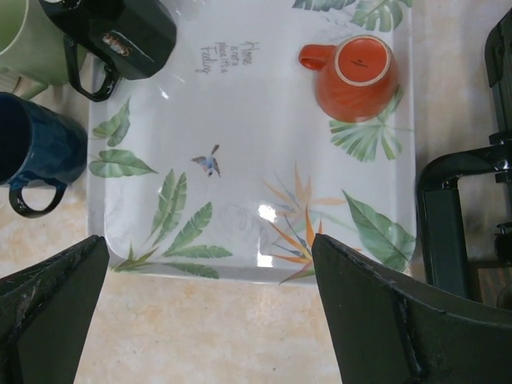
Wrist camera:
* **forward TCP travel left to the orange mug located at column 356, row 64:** 15.2 centimetres
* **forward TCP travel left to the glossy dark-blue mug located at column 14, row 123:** 21.1 centimetres
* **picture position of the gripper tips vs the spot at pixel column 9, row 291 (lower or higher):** higher
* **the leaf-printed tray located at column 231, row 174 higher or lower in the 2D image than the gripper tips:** higher
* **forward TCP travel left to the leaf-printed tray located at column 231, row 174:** 14.7 centimetres
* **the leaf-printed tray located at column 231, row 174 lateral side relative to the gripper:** right
